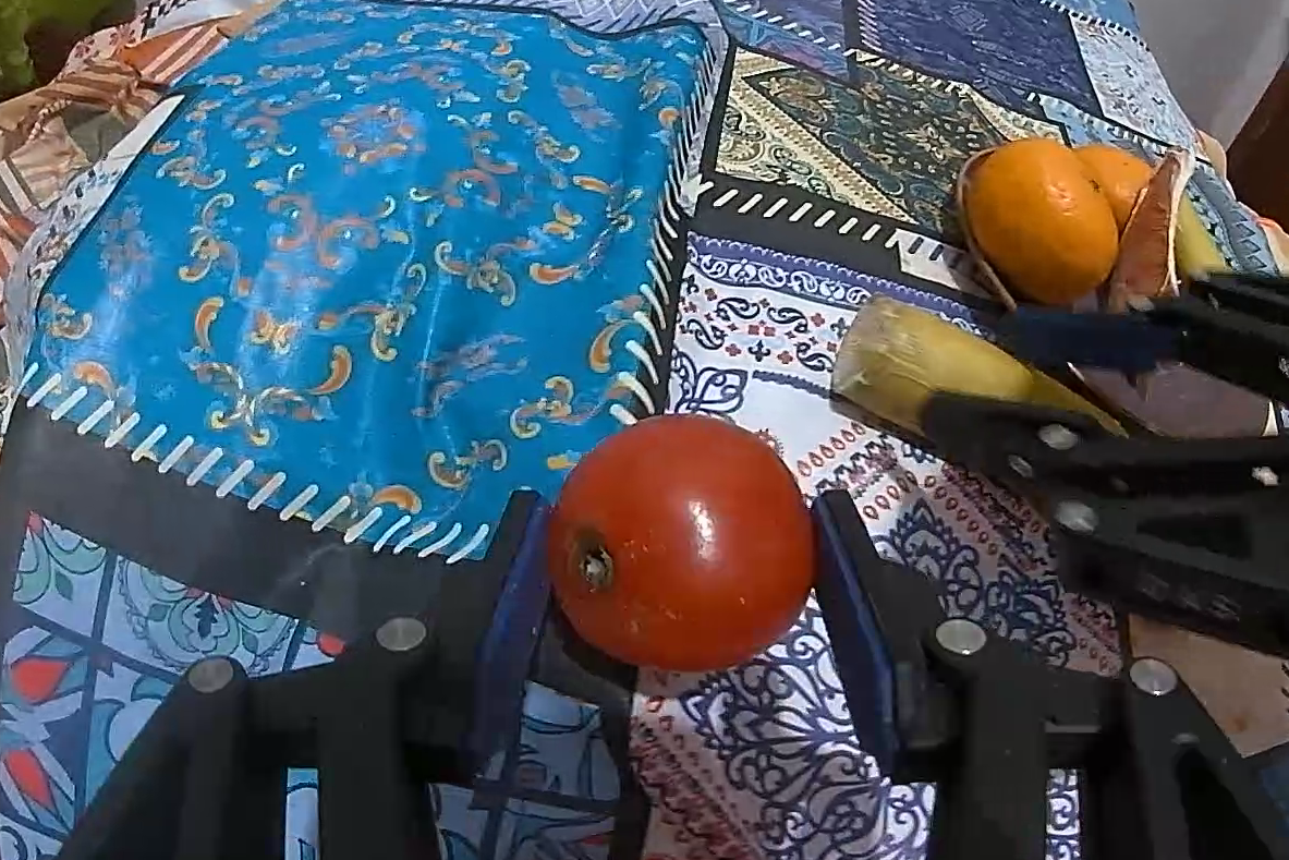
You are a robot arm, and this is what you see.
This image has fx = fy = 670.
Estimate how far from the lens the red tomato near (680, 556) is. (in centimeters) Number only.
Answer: 9.7
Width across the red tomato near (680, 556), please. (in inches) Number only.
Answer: 1.7
